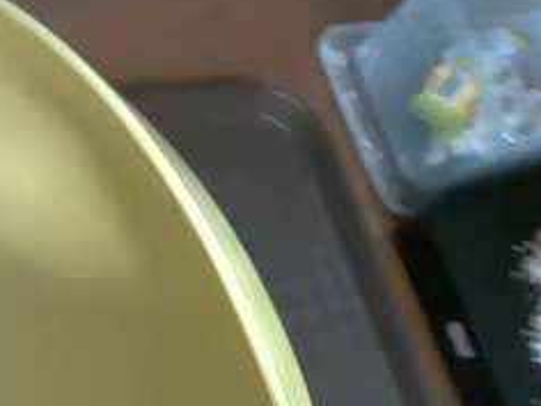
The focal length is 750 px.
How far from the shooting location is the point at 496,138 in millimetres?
539

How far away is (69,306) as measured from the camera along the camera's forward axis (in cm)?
15.0

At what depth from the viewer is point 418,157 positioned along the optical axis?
51.3 centimetres

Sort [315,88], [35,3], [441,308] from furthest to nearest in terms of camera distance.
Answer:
[315,88] > [441,308] > [35,3]

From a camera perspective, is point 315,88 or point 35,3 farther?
point 315,88

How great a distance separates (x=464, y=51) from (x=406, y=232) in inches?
5.78

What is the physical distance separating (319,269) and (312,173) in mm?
64

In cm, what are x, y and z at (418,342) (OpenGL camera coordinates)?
(9.5, -9.0, -47.0)

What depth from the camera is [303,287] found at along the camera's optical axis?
440 millimetres

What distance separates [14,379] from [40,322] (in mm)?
15

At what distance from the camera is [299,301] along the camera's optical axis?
434mm

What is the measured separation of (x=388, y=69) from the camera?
0.527 m

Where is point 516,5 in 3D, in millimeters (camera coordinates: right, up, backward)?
(189, 150, -569)

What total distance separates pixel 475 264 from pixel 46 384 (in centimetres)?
41.5

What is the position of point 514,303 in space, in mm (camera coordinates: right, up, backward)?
(177, -73, -526)

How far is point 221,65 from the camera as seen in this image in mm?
470

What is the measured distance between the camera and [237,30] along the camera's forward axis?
48.7 centimetres

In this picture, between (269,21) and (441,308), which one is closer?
(441,308)

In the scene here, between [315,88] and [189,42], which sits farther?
[315,88]

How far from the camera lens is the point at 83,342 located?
0.148m

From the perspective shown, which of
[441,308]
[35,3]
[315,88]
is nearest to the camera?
[35,3]

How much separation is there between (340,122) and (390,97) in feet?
0.148

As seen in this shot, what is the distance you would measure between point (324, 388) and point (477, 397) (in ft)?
0.341
